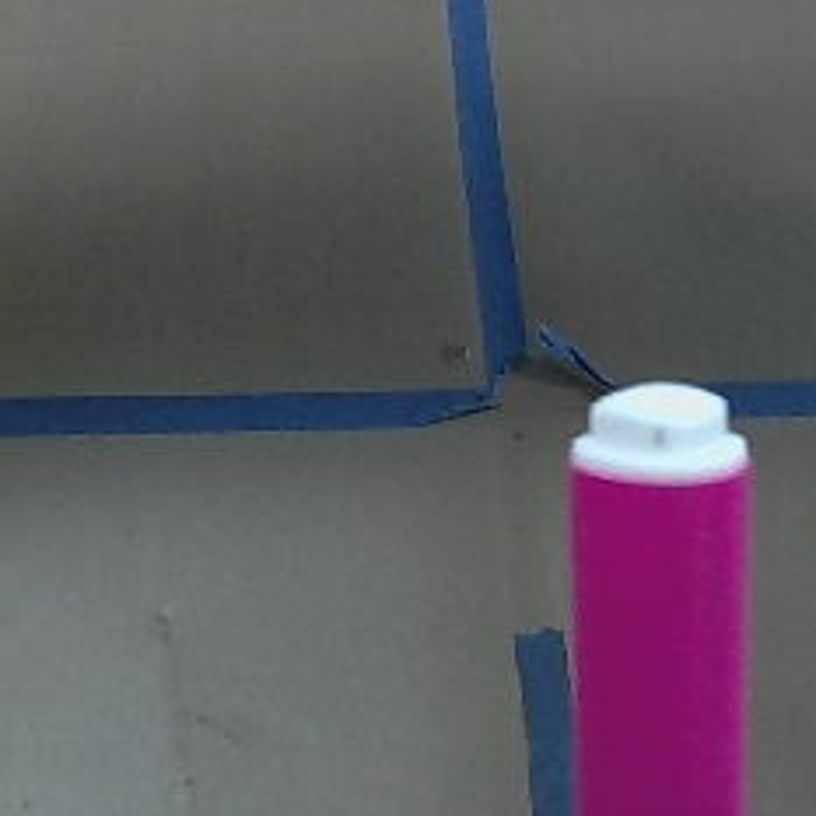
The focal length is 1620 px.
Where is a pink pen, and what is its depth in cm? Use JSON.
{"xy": [660, 471], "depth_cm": 13.8}
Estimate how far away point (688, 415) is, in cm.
14.1
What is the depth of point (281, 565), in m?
0.33
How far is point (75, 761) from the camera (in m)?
0.30
